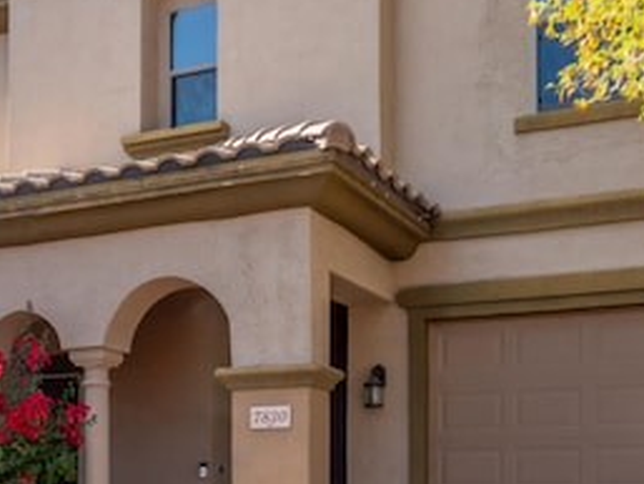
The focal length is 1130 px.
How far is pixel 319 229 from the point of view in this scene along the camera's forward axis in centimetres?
858

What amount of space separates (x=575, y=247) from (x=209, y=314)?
138 inches

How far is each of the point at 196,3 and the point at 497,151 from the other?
11.9 feet

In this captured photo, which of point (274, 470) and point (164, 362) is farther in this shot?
point (164, 362)

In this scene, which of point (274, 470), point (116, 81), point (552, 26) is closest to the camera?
point (274, 470)

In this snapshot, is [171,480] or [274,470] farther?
[171,480]

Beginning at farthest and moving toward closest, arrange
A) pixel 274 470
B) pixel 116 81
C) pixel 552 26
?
1. pixel 116 81
2. pixel 552 26
3. pixel 274 470

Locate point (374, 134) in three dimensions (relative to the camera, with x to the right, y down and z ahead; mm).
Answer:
(466, -956, 10261)

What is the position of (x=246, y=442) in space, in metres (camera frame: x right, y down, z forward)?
(-0.57, 1.52, 8.50)

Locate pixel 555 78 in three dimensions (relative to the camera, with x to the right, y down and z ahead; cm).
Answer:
(202, -141, 1009)

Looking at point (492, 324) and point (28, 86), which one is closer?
point (492, 324)

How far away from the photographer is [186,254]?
892cm

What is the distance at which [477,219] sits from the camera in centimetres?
1007

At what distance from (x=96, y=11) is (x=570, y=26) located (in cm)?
491

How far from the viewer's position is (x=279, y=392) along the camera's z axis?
8.41 meters

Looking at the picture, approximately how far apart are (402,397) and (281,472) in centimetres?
207

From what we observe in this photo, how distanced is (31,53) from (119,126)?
4.81 feet

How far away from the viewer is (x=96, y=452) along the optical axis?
9.06 meters

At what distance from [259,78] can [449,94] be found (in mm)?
1830

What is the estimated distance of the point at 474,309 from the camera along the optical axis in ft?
32.8

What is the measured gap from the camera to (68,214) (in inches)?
364

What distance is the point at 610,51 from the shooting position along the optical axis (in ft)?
29.8

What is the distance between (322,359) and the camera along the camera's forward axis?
8497 mm
